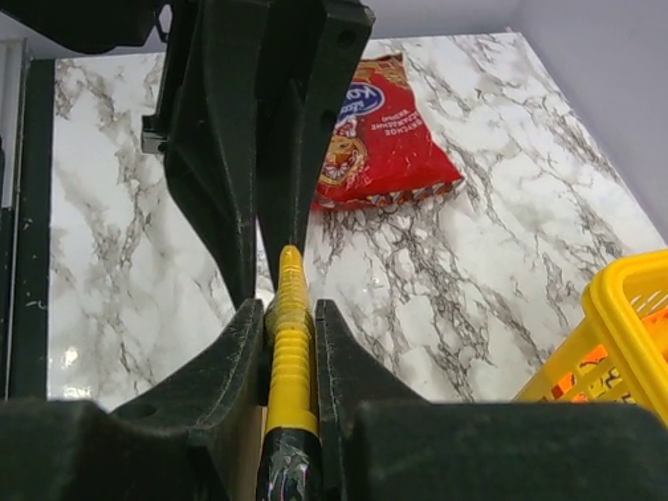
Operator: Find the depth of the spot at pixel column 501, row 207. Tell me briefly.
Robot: Approximately 64.3 cm.
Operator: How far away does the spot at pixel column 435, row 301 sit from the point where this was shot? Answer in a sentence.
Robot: The depth is 55.9 cm.
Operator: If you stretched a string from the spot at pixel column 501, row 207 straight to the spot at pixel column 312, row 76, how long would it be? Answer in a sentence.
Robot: They're about 48.9 cm apart.
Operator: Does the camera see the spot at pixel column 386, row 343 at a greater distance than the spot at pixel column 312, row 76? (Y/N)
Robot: Y
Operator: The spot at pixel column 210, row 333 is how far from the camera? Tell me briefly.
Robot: Approximately 50.4 cm.
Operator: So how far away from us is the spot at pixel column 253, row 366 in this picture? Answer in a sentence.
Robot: It's 10.3 cm away.
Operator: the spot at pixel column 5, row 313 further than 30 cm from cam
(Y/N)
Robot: Y
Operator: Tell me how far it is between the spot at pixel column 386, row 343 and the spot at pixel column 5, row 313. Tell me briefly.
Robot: ~37.1 cm
